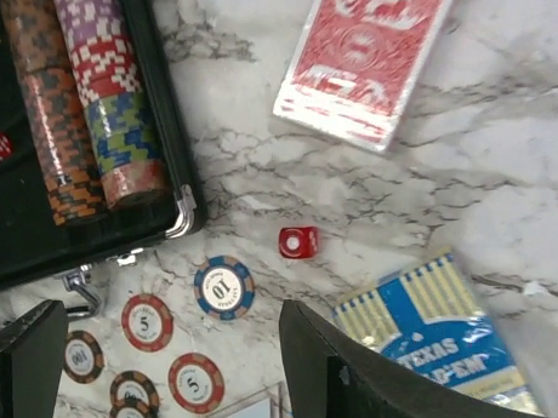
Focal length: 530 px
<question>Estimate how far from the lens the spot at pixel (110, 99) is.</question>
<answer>0.293 m</answer>
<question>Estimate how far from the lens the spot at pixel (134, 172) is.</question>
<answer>0.291 m</answer>
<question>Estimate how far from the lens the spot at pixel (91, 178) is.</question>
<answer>0.312 m</answer>
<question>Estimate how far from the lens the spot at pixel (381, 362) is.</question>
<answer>0.099 m</answer>
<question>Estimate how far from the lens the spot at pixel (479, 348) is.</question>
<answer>0.258 m</answer>
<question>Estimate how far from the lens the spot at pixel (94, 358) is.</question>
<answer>0.359 m</answer>
